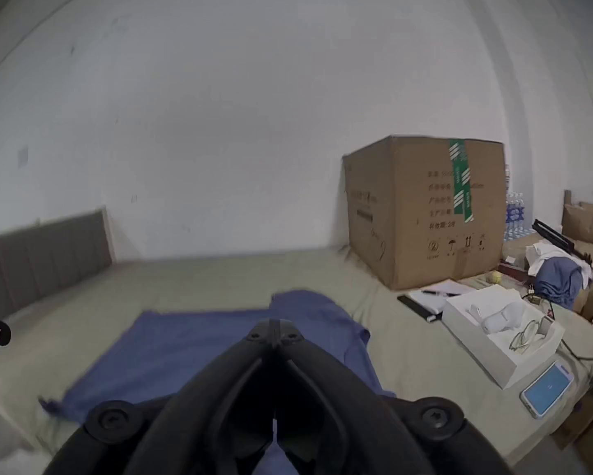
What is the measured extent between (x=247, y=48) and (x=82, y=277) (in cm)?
161.6

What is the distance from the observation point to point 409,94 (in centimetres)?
115.1

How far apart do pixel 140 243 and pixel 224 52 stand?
1.286 meters

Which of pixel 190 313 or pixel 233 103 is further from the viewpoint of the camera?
pixel 233 103

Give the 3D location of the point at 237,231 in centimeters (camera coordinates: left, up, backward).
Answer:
(32.7, 3.0, -127.5)

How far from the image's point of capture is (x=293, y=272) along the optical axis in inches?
37.80

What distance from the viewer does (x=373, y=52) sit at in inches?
42.53

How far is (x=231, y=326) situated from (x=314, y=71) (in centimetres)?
130.6

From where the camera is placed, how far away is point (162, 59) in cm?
99.5

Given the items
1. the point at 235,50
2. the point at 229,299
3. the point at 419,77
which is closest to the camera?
the point at 229,299

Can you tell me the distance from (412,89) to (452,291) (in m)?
1.207

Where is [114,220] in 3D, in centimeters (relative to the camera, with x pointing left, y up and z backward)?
(117.7, 9.4, -120.3)

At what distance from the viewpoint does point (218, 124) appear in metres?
1.133

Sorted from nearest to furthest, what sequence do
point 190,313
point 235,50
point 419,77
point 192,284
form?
point 190,313 < point 192,284 < point 235,50 < point 419,77

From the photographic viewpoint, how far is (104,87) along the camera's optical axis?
98.2 centimetres

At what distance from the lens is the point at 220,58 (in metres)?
1.038

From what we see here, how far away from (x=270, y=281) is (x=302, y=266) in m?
0.195

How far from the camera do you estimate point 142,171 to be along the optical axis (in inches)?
45.43

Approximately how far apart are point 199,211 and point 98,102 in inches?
43.41

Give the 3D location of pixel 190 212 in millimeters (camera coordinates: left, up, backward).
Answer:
(599, 141, -1232)

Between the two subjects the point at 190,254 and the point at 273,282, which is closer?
the point at 273,282

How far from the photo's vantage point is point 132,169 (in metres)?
1.144

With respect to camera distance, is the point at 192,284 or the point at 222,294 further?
the point at 192,284
